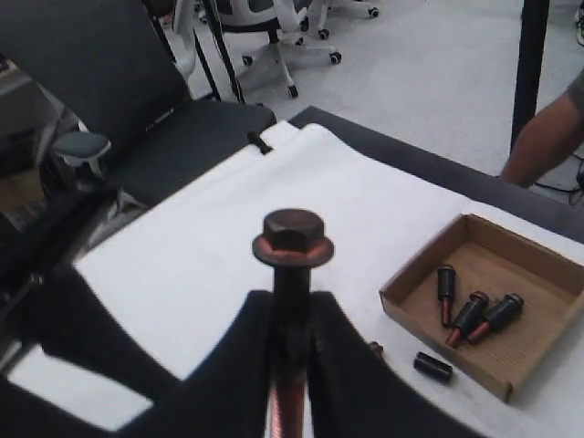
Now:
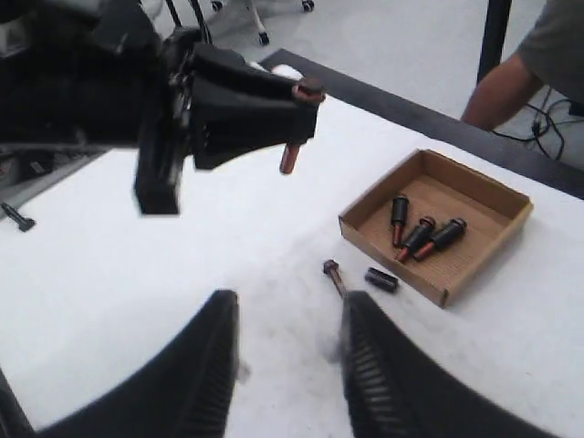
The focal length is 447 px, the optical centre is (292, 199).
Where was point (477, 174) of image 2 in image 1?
[532, 243]
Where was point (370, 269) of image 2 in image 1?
[418, 354]
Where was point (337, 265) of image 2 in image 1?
[381, 348]
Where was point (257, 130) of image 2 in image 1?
moved
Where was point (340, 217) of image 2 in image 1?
[382, 292]
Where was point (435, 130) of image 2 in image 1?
[477, 191]
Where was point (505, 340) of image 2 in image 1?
out of view
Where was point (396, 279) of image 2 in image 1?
[450, 367]
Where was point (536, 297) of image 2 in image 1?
out of view
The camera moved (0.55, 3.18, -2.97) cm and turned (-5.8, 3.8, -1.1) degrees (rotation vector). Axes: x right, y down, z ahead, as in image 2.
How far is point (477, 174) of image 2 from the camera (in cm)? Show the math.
Same point in image 1: (532, 243)
Lens distortion: small
With the camera's turn undone = (532, 243) rotated by (5.8, -3.8, 1.1) degrees = (494, 201)
Parallax in y = 201 - 174 = 27 px
Pixels from centre = 201 - 199 = 2 px
Depth = (focal length · move down - pixels from centre · move ahead) / parallax = (447 · 3.18 - 2 · (-2.97)) / 27 = (1421.46 - (-5.94)) / 27 = 1427.4 / 27 = 52.9 cm
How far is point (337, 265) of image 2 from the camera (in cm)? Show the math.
Same point in image 1: (381, 348)
Lens distortion: small
With the camera's turn undone = (381, 348) rotated by (5.8, -3.8, 1.1) degrees = (346, 299)
Parallax in y = 299 - 265 = 34 px
Pixels from centre = 299 - 199 = 100 px
Depth = (focal length · move down - pixels from centre · move ahead) / parallax = (447 · 3.18 - 100 · (-2.97)) / 34 = (1421.46 - (-297)) / 34 = 1718.46 / 34 = 50.5 cm
